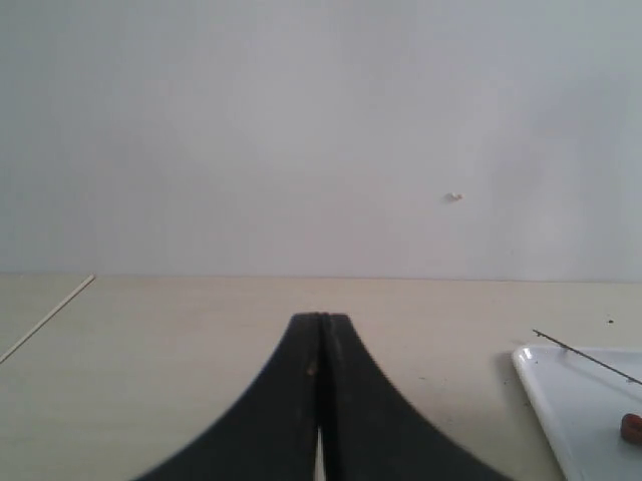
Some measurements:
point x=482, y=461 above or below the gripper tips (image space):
Below
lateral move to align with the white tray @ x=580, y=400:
Right: 240 mm
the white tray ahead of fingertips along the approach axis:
273 mm
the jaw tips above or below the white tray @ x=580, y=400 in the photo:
Above
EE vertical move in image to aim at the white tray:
Down
